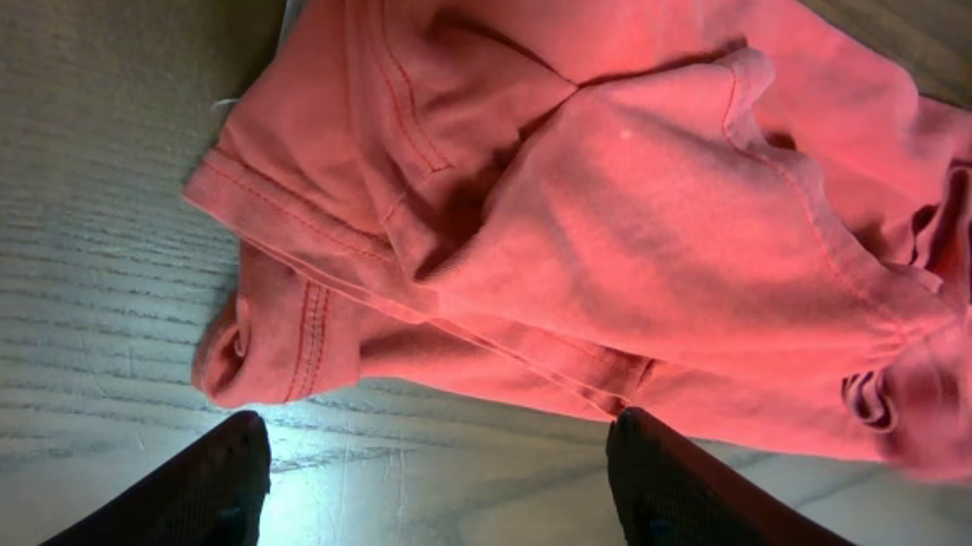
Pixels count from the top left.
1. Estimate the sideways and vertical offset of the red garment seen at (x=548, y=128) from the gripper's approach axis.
Shift 3.7 cm right and 2.8 cm up.
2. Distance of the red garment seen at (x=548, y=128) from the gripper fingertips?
Distance is 11.8 cm.
